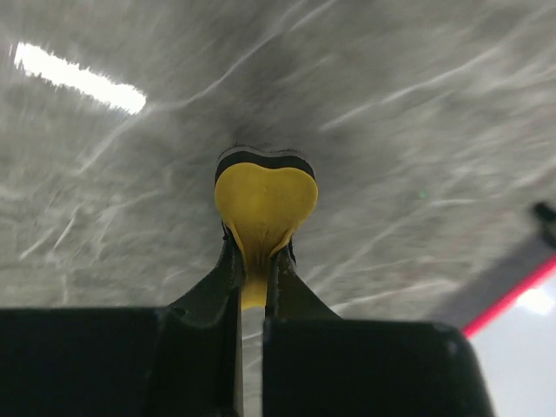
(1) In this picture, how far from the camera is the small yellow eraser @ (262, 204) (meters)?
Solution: 0.121 meters
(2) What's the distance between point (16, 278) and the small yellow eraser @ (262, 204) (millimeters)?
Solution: 132 millimeters
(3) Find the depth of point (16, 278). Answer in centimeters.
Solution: 16.2 centimeters
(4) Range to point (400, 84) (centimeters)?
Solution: 14.4 centimeters
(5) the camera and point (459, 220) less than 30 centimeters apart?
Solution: yes
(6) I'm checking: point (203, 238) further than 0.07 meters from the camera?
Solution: yes
